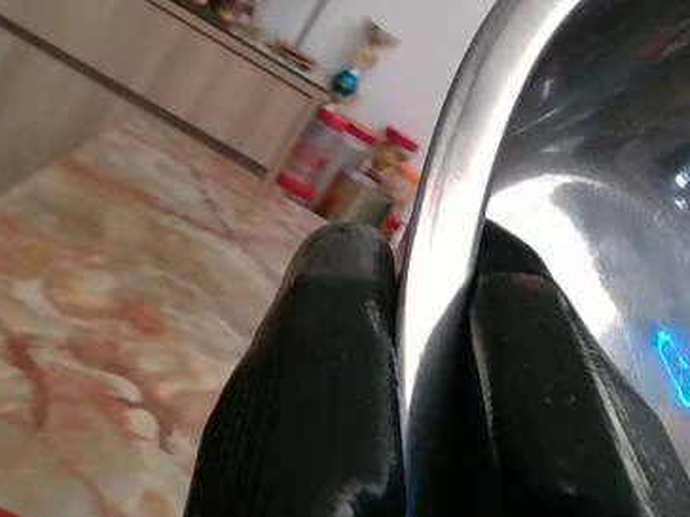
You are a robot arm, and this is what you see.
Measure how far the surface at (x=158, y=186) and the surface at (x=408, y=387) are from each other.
0.905 meters.
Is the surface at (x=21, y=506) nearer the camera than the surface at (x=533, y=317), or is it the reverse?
The surface at (x=533, y=317).
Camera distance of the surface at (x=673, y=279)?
0.168 meters.
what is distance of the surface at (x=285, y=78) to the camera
1.320 meters.
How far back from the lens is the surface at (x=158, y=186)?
0.941 meters.
